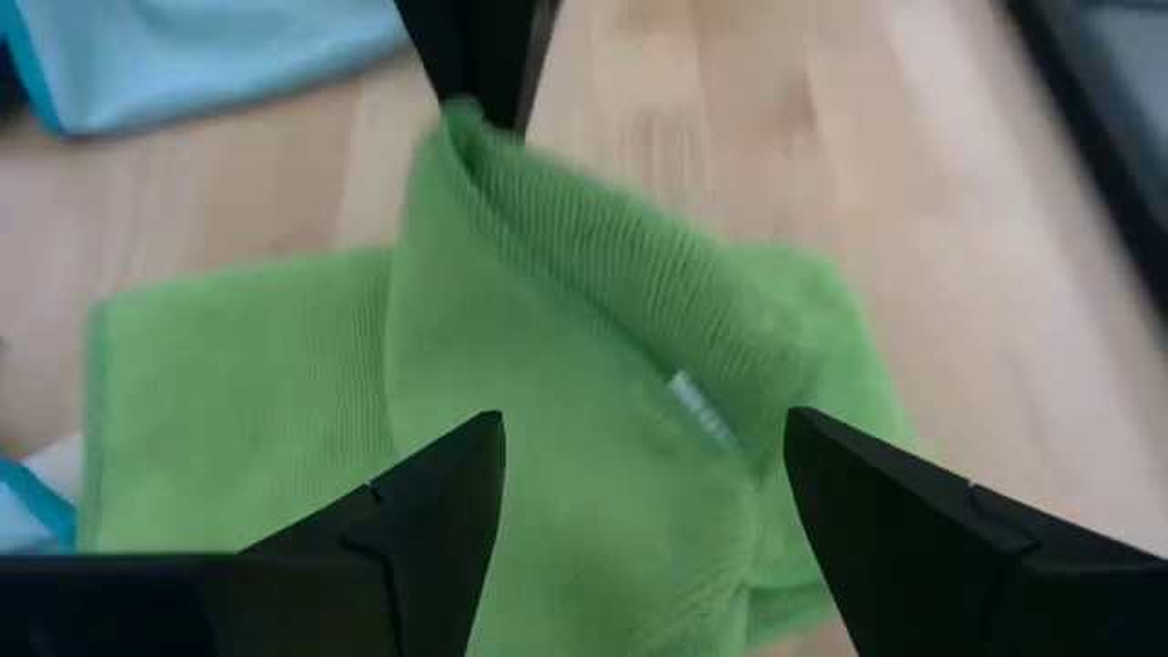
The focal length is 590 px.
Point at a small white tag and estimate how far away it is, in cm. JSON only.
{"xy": [683, 385], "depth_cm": 13.5}
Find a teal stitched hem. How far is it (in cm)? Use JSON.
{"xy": [39, 83], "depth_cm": 19.7}
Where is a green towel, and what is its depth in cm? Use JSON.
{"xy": [285, 371], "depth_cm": 16.5}
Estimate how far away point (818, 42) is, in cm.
27.1
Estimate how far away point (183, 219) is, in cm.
19.9
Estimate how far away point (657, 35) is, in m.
0.26
